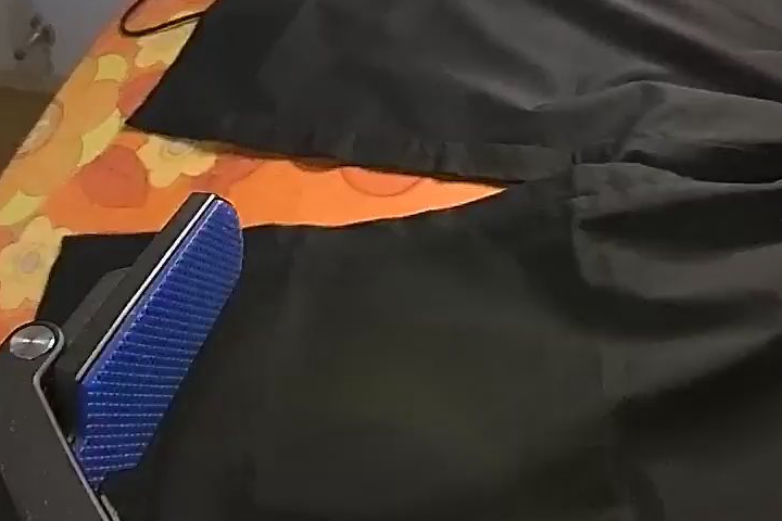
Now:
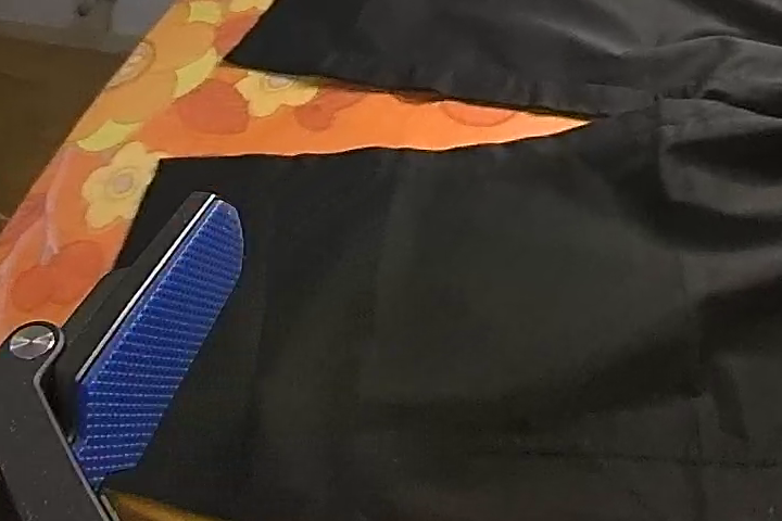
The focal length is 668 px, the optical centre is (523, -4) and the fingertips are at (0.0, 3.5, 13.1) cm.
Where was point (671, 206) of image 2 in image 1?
[587, 292]
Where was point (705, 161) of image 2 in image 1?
[624, 236]
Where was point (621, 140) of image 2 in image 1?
[532, 215]
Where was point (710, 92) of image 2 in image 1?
[632, 153]
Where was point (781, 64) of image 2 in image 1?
[713, 115]
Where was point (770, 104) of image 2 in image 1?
[699, 165]
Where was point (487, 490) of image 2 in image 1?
out of view
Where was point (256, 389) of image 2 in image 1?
[157, 489]
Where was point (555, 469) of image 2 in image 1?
out of view
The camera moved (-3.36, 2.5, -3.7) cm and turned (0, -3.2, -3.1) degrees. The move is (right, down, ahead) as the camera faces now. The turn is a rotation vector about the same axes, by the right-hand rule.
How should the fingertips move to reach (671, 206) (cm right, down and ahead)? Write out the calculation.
Same point in image 1: (587, 292)
Lens distortion: too large to triangulate
Depth: about 28.2 cm
Right of the camera: about 6.6 cm
Down from the camera: about 9.4 cm
From the fingertips = (right, down, depth) - fingertips = (6.6, 9.4, 28.2) - (0.0, 3.5, 13.1) = (6.6, 5.9, 15.1) cm
If I closed now, would that point be between the fingertips? no
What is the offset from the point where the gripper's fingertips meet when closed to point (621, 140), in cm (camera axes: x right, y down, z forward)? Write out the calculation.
Same point in image 1: (532, 215)
Lens distortion: small
Corrected for the turn = (532, 215) rotated by (0, 3.2, 3.1) degrees = (557, 217)
Parallax in y = 217 - 140 = 77 px
Pixels from centre = 217 - (-4) = 221 px
Depth = (focal length * move down - pixels from centre * move ahead) / parallax = (668 * 2.5 - 221 * (-3.7)) / 77 = (1670 - (-817.7)) / 77 = 2487.7 / 77 = 32.3 cm
Right of the camera: about 4.8 cm
Down from the camera: about 7.1 cm
From the fingertips = (right, down, depth) - fingertips = (4.8, 7.1, 32.3) - (0.0, 3.5, 13.1) = (4.8, 3.6, 19.2) cm
If I closed now, would that point be between the fingertips? no
